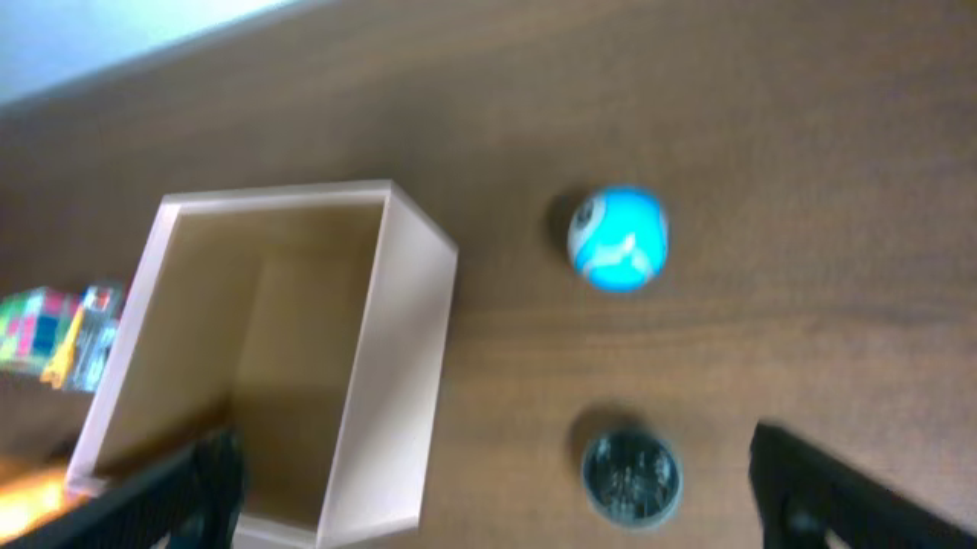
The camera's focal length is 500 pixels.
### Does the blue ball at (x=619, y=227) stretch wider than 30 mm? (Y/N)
Y

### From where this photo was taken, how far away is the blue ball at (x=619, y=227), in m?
approximately 0.278 m

